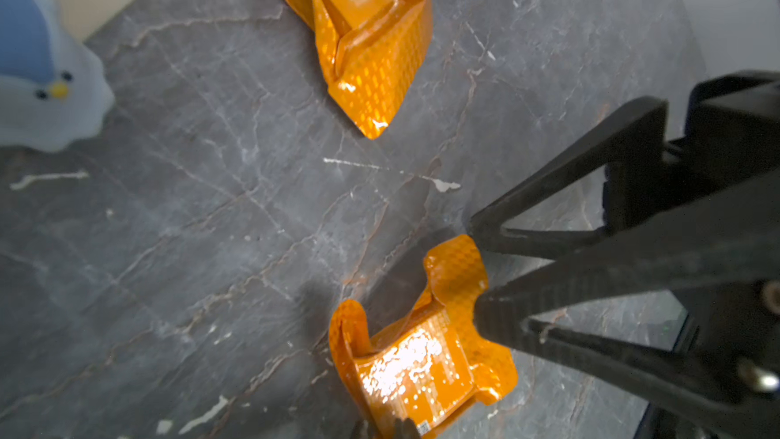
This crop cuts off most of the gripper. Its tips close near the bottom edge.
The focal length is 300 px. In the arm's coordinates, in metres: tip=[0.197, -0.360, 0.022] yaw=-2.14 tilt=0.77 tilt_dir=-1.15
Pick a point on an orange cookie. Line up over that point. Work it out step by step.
Orange cookie: pixel (416, 367)
Spot straight below the gripper: (382, 431)
Offset right in the image ~ 0.011 m
Offset up in the image ~ 0.018 m
Image right, in the arm's axes = (cos(yaw), sin(yaw)) = (cos(-2.14), sin(-2.14)) = (-0.539, -0.842)
Image up, in the arm's axes = (-sin(yaw), cos(yaw)) = (0.842, -0.539)
Move = offset right * image right + offset up * image up = 0.011 * (-0.539, -0.842) + 0.018 * (0.842, -0.539) = (0.009, -0.019) m
Target = tip + move = (0.197, -0.360) + (0.009, -0.019) = (0.206, -0.379) m
Distance to move = sqrt(0.009**2 + (-0.019)**2) = 0.021 m
Already lined up (within 0.02 m)? 0.021 >= 0.02, so no
